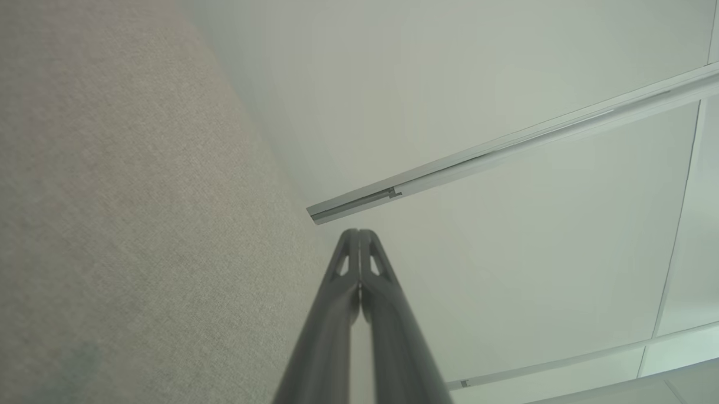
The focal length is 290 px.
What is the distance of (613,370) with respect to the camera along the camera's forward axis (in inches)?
46.76

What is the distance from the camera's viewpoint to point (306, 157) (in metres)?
0.700

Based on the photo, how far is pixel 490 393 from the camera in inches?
48.07

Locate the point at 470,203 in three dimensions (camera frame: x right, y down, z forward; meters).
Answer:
(0.302, 0.004, 0.781)

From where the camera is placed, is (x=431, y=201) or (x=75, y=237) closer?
(x=75, y=237)

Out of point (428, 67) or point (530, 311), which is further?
point (530, 311)

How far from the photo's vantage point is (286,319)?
0.284m

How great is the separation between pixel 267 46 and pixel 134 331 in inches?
22.74

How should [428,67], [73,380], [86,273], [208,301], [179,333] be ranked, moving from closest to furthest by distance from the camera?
[73,380] → [86,273] → [179,333] → [208,301] → [428,67]

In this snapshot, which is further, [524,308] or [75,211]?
[524,308]

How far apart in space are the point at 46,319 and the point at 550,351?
1453 mm

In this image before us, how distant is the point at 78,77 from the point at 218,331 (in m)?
0.187

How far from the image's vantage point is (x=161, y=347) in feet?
0.531

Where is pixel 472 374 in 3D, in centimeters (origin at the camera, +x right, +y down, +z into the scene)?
(48.8, 74.2, 118.2)

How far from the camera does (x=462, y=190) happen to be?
0.761 metres

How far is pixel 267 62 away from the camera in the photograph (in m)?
0.598

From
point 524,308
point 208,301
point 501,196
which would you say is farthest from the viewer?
point 524,308

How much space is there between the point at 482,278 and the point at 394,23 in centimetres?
76.5

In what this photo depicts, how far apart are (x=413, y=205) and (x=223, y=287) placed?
0.614 metres

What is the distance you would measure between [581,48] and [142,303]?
32.05 inches

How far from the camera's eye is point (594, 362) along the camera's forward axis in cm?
115.3

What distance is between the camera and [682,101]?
607mm

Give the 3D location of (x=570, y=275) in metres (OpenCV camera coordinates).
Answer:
(0.690, 0.241, 0.908)
